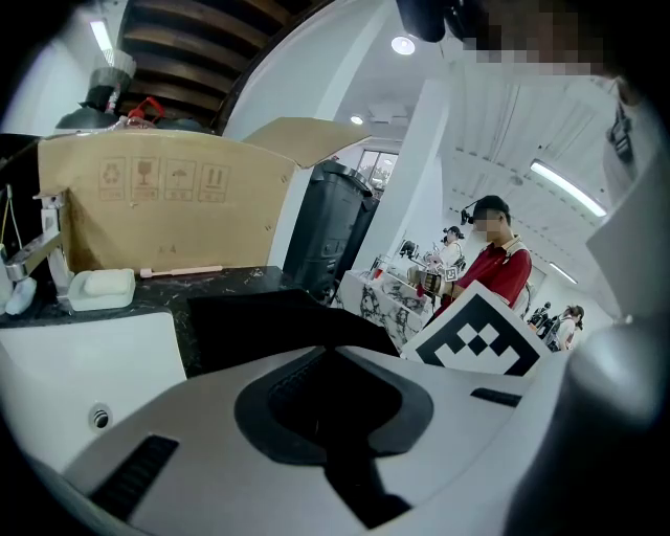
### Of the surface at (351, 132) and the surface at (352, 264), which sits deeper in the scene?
the surface at (352, 264)

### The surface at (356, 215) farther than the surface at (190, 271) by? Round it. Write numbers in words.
eighty-nine centimetres

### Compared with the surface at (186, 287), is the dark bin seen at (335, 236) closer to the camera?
no

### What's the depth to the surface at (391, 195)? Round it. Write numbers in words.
one hundred fifteen centimetres

